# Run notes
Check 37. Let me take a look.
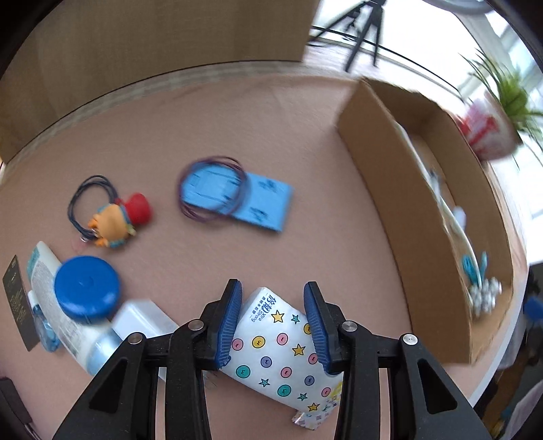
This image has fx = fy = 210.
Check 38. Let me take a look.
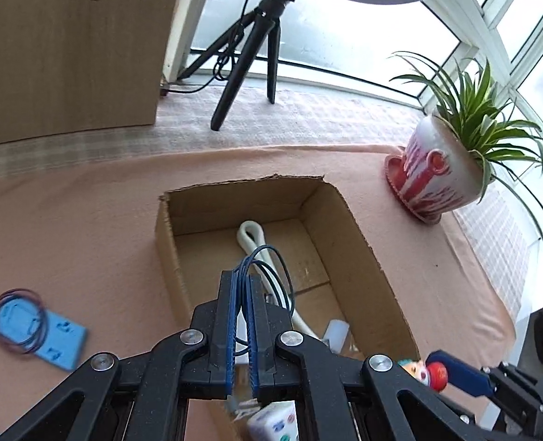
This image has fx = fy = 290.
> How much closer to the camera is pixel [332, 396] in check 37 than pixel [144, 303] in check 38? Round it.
0.12 metres
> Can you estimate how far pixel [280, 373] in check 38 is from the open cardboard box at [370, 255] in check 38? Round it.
0.21 metres
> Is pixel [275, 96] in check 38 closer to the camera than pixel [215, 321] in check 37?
nope
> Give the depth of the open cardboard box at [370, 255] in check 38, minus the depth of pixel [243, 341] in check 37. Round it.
0.16 metres
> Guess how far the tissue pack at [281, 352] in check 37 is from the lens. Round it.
0.09 metres
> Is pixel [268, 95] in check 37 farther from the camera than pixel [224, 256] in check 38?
nope
